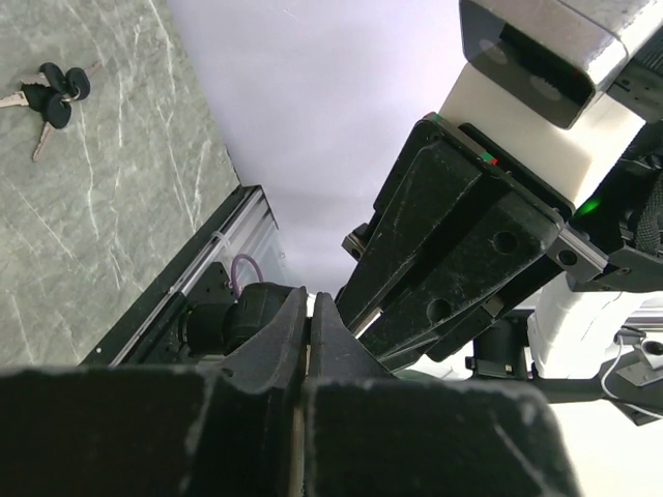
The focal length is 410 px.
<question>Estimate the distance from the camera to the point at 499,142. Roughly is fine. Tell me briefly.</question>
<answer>That's 6 inches.</answer>
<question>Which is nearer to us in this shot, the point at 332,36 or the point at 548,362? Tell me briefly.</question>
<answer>Going with the point at 548,362.</answer>
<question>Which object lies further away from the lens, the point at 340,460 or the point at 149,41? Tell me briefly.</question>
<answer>Probably the point at 149,41.</answer>
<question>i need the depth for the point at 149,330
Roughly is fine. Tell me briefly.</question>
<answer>Depth: 18 inches.</answer>
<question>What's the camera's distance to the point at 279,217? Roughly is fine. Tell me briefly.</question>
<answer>Roughly 29 inches.</answer>
